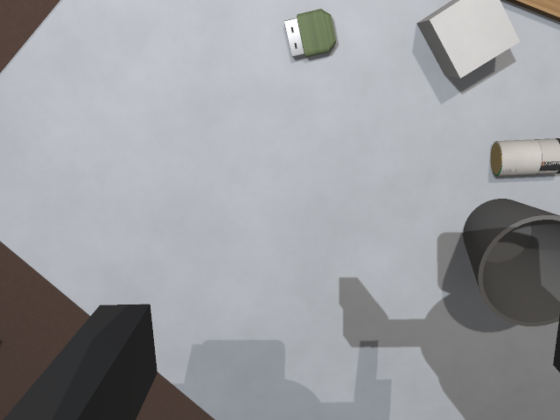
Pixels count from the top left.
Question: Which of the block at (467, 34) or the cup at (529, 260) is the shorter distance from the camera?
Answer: The block, by the look of it.

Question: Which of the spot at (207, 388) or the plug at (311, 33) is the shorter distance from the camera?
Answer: The plug at (311, 33), by the look of it.

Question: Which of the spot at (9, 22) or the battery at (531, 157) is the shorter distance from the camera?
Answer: The battery at (531, 157), by the look of it.

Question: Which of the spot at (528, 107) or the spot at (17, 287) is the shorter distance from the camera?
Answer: The spot at (528, 107), by the look of it.

